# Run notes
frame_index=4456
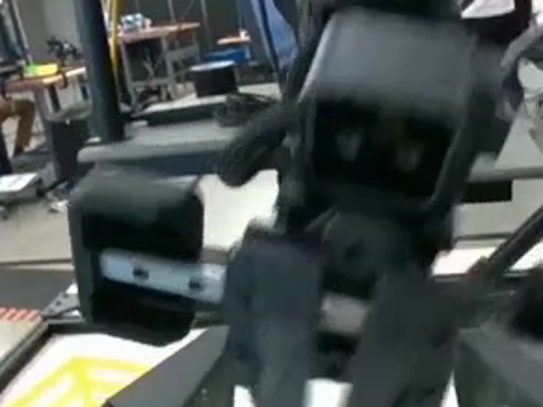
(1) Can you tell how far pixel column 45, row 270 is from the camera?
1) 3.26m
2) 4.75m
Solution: 1) 3.26m
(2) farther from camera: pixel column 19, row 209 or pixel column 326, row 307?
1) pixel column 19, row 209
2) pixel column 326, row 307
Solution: 1) pixel column 19, row 209
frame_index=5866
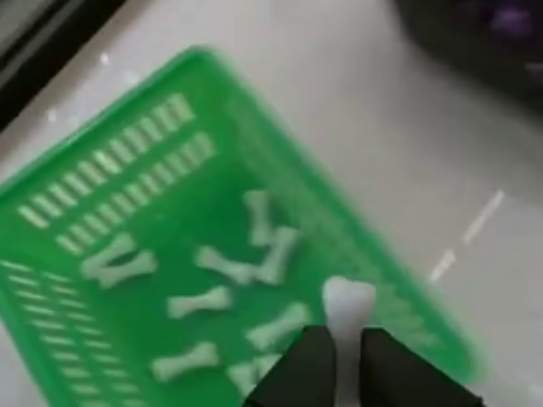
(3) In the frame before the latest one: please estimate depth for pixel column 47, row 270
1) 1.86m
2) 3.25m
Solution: 2) 3.25m
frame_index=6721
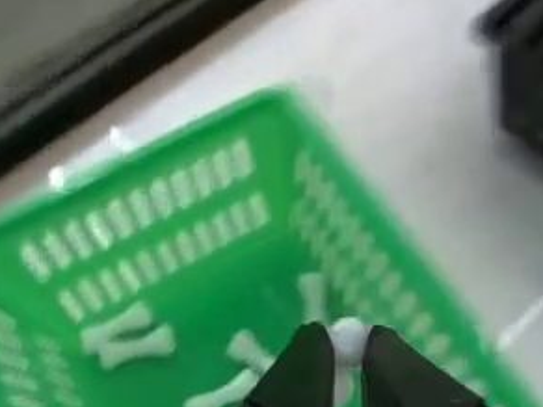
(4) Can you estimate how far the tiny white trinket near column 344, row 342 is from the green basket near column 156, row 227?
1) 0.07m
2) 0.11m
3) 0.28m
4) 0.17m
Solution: 2) 0.11m
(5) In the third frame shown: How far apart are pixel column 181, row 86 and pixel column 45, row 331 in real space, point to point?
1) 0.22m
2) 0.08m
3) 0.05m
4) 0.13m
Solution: 4) 0.13m
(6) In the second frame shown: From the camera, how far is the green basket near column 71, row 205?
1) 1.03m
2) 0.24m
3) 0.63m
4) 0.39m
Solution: 2) 0.24m
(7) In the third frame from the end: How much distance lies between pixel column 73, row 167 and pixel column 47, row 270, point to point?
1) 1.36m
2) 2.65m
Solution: 1) 1.36m
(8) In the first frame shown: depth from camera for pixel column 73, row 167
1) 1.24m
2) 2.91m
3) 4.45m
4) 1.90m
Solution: 3) 4.45m
